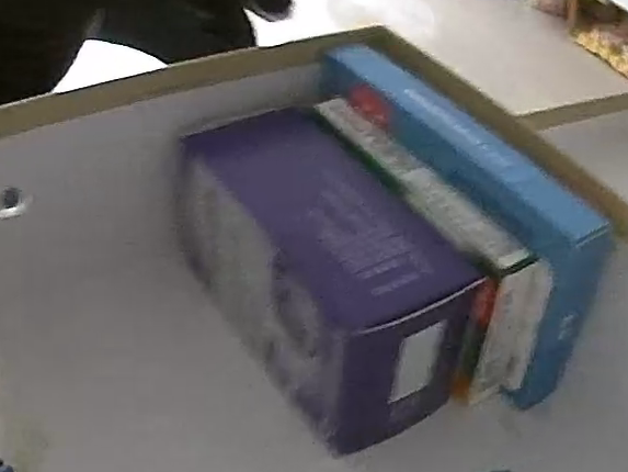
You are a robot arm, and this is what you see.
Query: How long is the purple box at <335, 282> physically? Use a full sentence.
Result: Taking its longest dimension, the purple box at <335, 282> measures about 15 centimetres.
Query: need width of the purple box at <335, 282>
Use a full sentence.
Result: The purple box at <335, 282> measures 9 centimetres across.
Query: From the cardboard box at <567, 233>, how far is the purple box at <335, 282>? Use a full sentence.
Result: The purple box at <335, 282> lies at a distance from the cardboard box at <567, 233> of about 9 centimetres.
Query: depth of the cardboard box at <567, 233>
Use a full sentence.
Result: The estimated depth of the cardboard box at <567, 233> from the camera is 29 centimetres.
